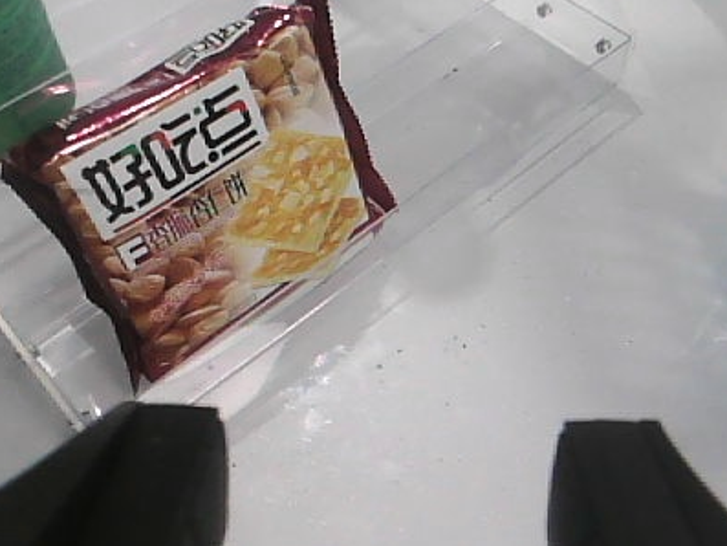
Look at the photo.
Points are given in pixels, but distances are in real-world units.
Q1. Estimate the distance that separates the spot at pixel (585, 369) and the spot at pixel (625, 424).
A1. 12.0 in.

Q2. Range to the spot at pixel (26, 475)?
A2. 3.7 in.

Q3. What is the depth value of the spot at pixel (625, 424)?
A3. 4.4 in.

Q4. What depth does the camera see the spot at pixel (422, 83) at?
A4. 20.6 in.

Q5. Find the depth of the spot at pixel (616, 407).
A5. 15.6 in.

